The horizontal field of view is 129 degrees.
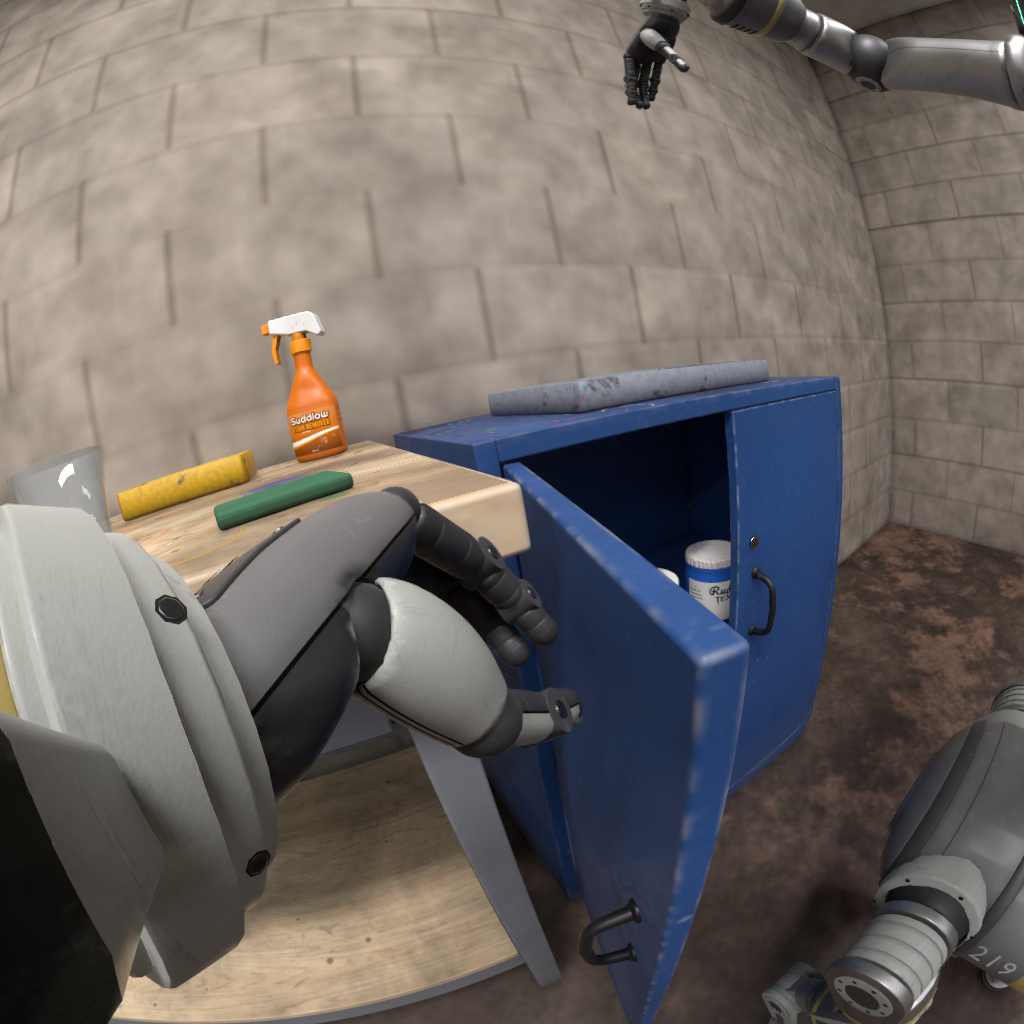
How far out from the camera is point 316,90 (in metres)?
0.59

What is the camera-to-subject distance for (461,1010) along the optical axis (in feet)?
1.48

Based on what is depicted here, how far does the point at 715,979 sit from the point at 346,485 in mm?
964

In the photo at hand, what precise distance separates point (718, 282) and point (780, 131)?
1.02 m

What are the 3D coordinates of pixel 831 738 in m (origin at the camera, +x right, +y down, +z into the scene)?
(0.840, 0.596, 0.884)

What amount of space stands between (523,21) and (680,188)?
66.7cm

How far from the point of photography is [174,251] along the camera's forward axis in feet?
1.89

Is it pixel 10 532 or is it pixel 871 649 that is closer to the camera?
pixel 10 532

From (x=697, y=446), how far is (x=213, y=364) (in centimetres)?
109.9

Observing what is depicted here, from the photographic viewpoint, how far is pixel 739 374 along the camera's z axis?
0.66 m

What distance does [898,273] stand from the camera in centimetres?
147.3

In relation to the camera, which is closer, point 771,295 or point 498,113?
point 498,113

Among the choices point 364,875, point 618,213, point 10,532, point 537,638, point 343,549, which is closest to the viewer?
point 10,532

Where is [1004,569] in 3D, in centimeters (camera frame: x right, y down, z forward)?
(223.6, 26.1, 117.3)

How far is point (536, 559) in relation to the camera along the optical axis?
1.150ft

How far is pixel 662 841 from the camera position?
0.507 feet

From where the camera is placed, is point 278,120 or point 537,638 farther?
point 278,120

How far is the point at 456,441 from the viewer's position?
47.5cm

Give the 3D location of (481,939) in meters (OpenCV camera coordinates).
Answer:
(-0.044, 0.620, 0.451)

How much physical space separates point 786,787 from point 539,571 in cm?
98.6

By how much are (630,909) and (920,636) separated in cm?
160.6

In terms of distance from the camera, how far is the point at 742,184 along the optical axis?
1092 millimetres

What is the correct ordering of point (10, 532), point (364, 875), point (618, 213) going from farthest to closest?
point (618, 213)
point (364, 875)
point (10, 532)
